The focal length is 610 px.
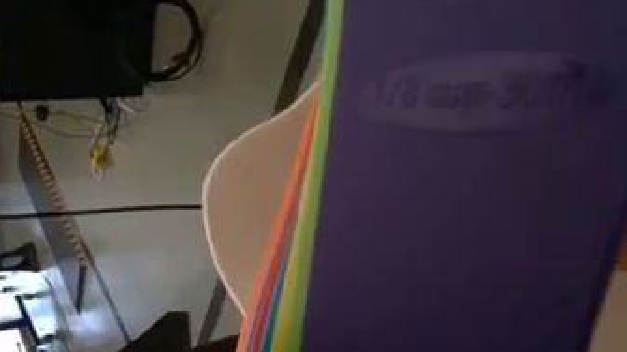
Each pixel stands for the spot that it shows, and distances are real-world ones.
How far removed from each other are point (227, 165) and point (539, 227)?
9.5 centimetres

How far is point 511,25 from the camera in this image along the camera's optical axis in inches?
2.56

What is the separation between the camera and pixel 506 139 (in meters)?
0.065

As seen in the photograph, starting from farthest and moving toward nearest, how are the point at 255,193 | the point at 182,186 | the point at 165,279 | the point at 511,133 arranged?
1. the point at 165,279
2. the point at 182,186
3. the point at 255,193
4. the point at 511,133

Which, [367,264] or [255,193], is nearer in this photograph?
[367,264]

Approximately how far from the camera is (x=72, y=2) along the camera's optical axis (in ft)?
6.674

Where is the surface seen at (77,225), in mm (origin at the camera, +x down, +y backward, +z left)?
(276, -3283, 1331)

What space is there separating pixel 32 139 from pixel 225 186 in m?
4.075

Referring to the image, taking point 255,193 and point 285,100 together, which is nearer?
point 255,193

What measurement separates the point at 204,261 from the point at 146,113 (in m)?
0.683

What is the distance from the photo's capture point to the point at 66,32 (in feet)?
6.730

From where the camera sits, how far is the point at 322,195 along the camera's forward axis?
0.073m

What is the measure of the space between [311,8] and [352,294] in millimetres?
1576

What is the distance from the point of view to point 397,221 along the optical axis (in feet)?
0.226

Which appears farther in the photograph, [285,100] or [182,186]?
[182,186]

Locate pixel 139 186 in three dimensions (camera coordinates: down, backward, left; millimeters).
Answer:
(44, -2549, 750)

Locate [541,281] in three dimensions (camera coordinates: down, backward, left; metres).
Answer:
(0.011, -0.063, -0.023)

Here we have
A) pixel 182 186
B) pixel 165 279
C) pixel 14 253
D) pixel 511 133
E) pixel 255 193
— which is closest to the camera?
pixel 511 133

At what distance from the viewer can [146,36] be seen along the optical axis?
223.2 centimetres

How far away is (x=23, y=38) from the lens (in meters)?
1.962

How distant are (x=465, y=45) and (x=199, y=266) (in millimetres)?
2194

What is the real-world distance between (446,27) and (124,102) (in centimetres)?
266.4

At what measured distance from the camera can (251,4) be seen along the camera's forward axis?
5.882 ft
